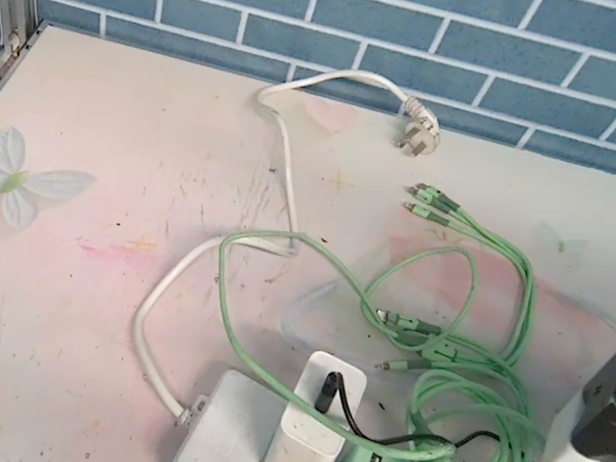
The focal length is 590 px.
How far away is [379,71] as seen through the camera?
0.676 meters

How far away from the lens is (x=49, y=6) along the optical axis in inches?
25.38

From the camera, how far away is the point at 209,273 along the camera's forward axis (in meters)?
0.464

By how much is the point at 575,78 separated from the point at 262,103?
0.970 ft

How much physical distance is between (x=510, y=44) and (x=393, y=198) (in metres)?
0.188

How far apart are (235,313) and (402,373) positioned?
126 millimetres

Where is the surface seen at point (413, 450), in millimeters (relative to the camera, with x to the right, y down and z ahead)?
(47, 103, 317)

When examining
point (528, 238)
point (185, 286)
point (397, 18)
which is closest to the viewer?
point (185, 286)

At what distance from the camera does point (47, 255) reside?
42.6 cm

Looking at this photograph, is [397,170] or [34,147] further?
[397,170]

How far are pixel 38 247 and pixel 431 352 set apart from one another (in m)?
0.305

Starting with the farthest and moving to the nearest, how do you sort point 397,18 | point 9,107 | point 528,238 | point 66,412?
1. point 397,18
2. point 528,238
3. point 9,107
4. point 66,412

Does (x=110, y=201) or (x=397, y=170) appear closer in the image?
(x=110, y=201)

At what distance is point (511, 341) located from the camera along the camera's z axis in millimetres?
504

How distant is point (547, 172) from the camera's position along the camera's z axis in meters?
0.664

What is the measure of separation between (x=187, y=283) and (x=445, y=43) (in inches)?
14.21

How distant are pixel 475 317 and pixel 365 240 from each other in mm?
100

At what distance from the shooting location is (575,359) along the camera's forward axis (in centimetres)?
51.9

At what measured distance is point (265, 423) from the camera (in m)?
0.377

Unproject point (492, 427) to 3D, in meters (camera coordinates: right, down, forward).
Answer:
(0.118, 0.128, 0.455)

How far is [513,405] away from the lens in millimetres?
471

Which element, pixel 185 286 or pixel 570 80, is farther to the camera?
pixel 570 80

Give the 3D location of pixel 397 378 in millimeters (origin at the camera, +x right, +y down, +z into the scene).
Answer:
(57, 101, 456)
